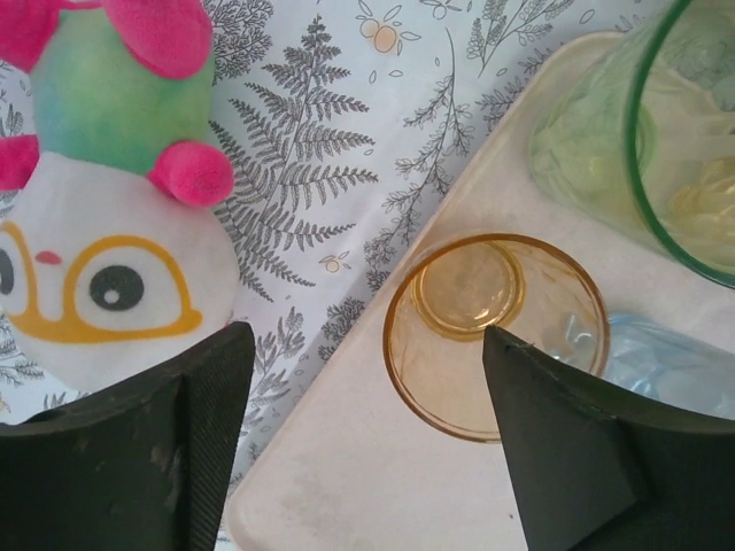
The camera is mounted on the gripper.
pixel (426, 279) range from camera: 25.1 cm
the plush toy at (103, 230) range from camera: 19.2 cm
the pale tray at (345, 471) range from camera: 29.2 cm
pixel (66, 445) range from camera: 5.8 cm
